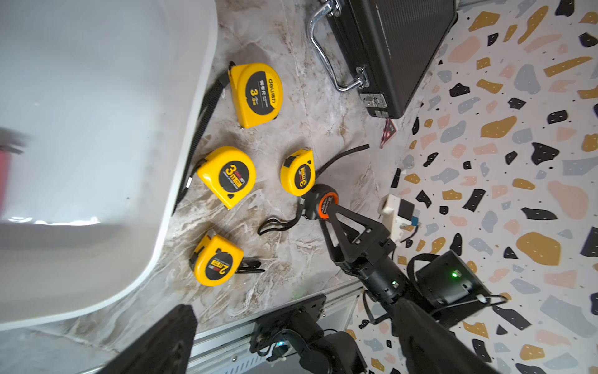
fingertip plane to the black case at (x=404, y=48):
11 inches
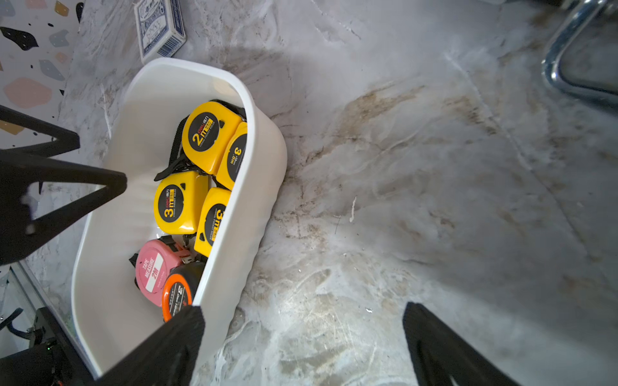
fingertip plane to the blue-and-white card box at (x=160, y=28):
10 inches
